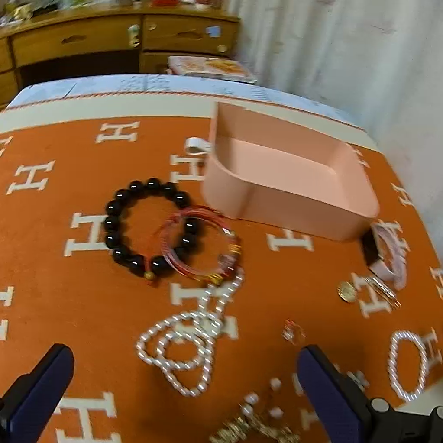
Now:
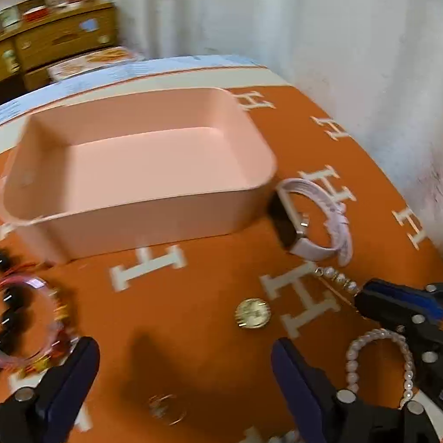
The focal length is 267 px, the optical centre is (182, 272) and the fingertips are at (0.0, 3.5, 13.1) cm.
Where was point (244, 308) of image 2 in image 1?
[342, 286]
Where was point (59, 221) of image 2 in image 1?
[262, 188]
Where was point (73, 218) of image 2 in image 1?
[270, 190]
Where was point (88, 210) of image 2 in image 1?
[279, 189]
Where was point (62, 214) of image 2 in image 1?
[264, 184]
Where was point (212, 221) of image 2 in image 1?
[335, 229]
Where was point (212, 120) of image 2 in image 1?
[333, 163]
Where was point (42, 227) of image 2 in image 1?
[250, 186]
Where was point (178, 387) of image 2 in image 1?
[302, 321]
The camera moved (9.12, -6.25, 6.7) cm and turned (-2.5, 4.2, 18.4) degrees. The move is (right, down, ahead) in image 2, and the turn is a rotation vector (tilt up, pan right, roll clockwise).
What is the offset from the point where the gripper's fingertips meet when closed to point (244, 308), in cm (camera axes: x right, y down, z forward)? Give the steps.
In image 1: (342, 286)
Lens distortion: too large to triangulate
Depth: about 15.7 cm
Right of the camera: about 3.8 cm
Down from the camera: about 2.2 cm
From the fingertips = (right, down, depth) - fingertips = (3.8, 2.2, 15.7) - (0.0, 3.5, 13.1) = (3.8, -1.3, 2.6) cm
If I closed now, would that point be between the fingertips? no
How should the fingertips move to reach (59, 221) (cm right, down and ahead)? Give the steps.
In image 1: (262, 188)
Lens distortion: too large to triangulate
Depth: about 13.5 cm
Right of the camera: about -6.8 cm
Down from the camera: about -2.8 cm
From the fingertips = (right, down, depth) - fingertips = (-6.8, -2.8, 13.5) - (0.0, 3.5, 13.1) = (-6.8, -6.3, 0.4) cm
If I closed now, would that point be between the fingertips? no
